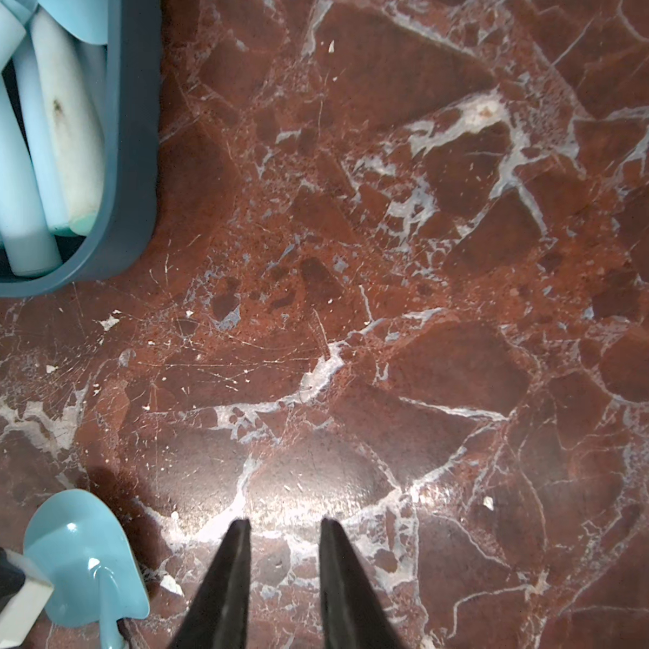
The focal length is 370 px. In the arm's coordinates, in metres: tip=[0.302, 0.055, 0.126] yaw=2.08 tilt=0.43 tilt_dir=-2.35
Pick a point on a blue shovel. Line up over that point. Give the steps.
Blue shovel: pixel (75, 542)
Where the gripper would land: (312, 408)
Offset right in the image ≈ -0.150 m
Offset up in the image ≈ -0.084 m
Image right, in the arm's axes = (cos(yaw), sin(yaw)) = (cos(2.08), sin(2.08)) = (-0.487, 0.873)
Image up, in the arm's axes = (-sin(yaw), cos(yaw)) = (-0.873, -0.487)
Move = offset right × image right + offset up × image up = -0.150 × (-0.487, 0.873) + (-0.084) × (-0.873, -0.487) = (0.146, -0.090) m
Goal = tip + move = (0.302, 0.055) + (0.146, -0.090) = (0.448, -0.035) m
Length of the move = √(0.146² + (-0.090)²) = 0.172 m
Lined up before moving (within 0.02 m)? 0.172 ≥ 0.02, so no
